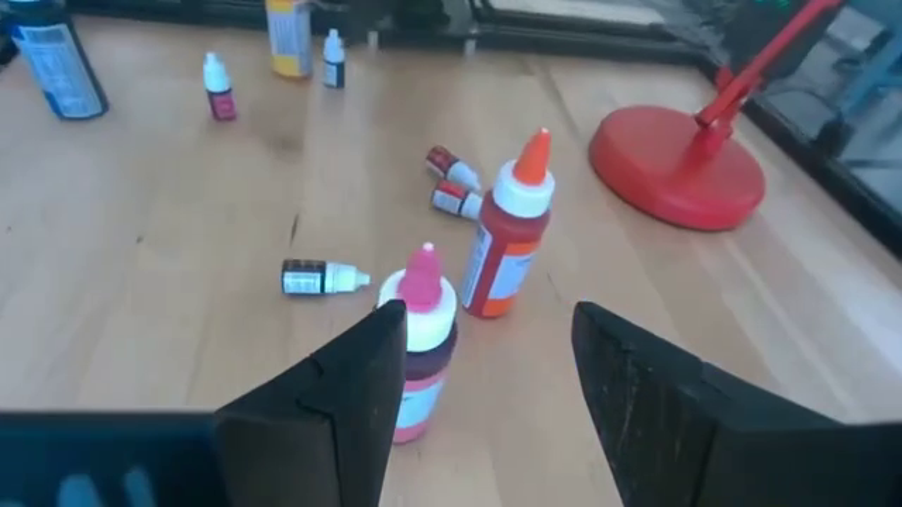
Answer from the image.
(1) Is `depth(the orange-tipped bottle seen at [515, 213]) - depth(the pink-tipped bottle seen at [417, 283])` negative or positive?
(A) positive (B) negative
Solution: A
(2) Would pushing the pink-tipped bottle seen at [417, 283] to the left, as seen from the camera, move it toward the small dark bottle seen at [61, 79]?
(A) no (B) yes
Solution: B
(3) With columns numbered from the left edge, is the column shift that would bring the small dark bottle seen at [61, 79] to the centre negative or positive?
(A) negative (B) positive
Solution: B
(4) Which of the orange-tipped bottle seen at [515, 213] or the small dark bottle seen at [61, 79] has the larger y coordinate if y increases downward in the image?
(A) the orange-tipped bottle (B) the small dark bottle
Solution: A
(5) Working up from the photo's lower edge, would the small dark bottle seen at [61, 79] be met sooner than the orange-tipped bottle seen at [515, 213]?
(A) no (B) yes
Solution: A
